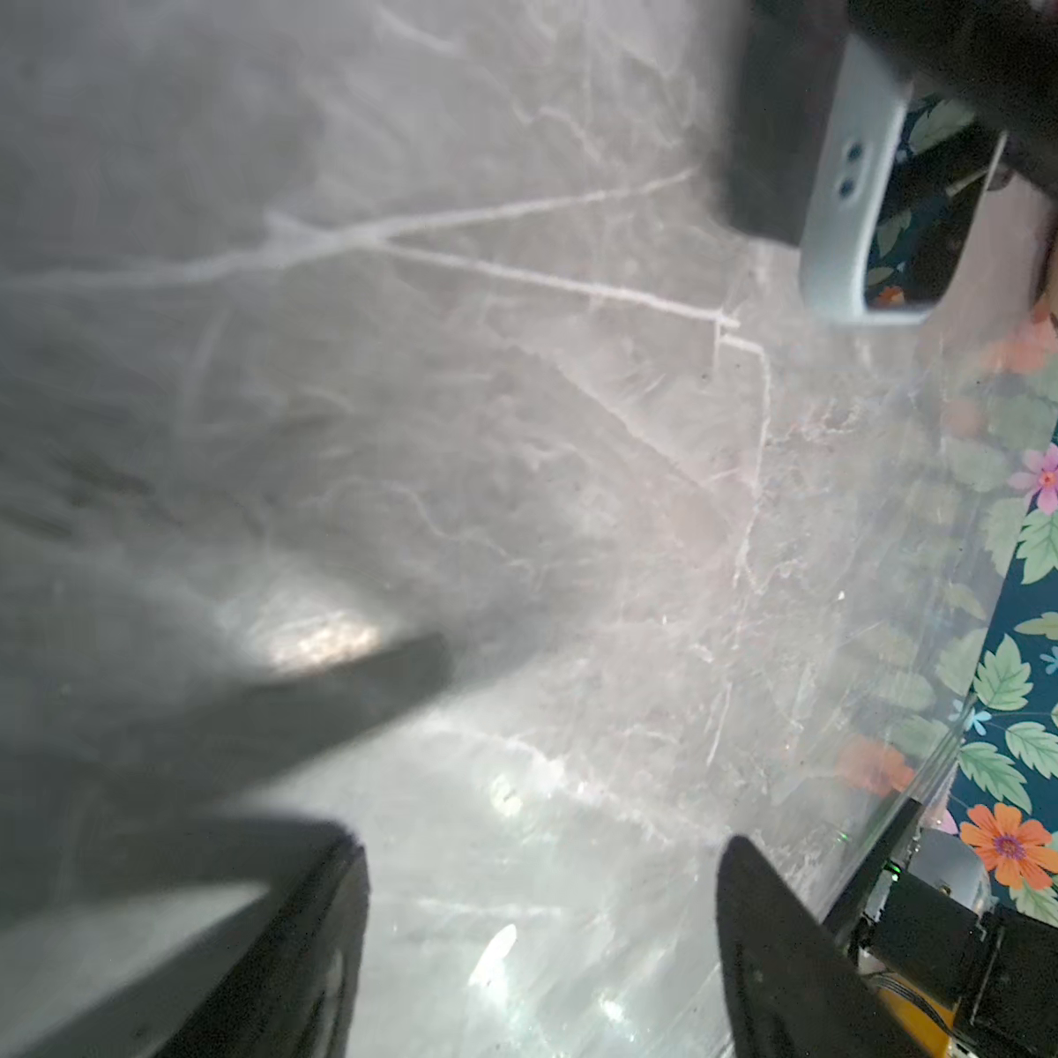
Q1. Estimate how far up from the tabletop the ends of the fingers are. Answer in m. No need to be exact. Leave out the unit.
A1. 0.02

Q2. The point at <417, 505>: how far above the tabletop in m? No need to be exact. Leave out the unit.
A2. 0.00

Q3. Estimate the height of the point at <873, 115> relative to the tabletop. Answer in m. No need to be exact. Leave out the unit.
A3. 0.02

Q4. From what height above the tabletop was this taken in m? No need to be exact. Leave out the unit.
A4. 0.07

